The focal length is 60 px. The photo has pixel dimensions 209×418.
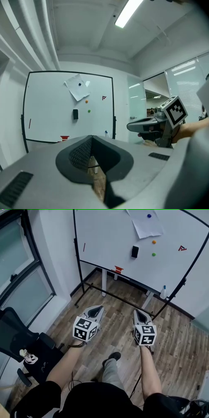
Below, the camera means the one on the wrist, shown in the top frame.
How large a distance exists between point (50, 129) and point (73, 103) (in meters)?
0.415

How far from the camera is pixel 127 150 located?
6.3 cm

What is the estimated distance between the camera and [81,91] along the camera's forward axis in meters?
0.725

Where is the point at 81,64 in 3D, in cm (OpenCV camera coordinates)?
(-64.5, -119.2, 158.1)

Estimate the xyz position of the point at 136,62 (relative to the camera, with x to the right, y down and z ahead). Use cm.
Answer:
(143.3, -178.7, 243.2)

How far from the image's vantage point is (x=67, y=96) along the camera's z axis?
2.147 ft

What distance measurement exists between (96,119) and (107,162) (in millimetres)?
734

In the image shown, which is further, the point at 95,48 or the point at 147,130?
the point at 95,48

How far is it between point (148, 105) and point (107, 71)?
2535 millimetres

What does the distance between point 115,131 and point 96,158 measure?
2.839ft

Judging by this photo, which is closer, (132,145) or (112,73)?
(132,145)

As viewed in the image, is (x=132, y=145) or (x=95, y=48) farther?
(x=95, y=48)

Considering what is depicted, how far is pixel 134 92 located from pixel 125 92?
1.204 ft

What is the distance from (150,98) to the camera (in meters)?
3.046

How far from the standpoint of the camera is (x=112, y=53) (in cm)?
216.2

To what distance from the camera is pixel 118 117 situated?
5.830ft

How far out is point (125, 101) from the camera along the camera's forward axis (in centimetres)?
194.7

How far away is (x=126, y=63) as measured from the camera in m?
2.371

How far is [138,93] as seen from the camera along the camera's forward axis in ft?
7.333

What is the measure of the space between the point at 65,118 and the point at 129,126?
67.6cm

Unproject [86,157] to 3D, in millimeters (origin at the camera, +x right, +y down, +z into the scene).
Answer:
(-24, 81, 77)

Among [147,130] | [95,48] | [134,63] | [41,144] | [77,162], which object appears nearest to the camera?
[77,162]

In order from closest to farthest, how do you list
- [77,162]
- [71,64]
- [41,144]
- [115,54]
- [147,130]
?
[77,162] < [147,130] < [41,144] < [71,64] < [115,54]
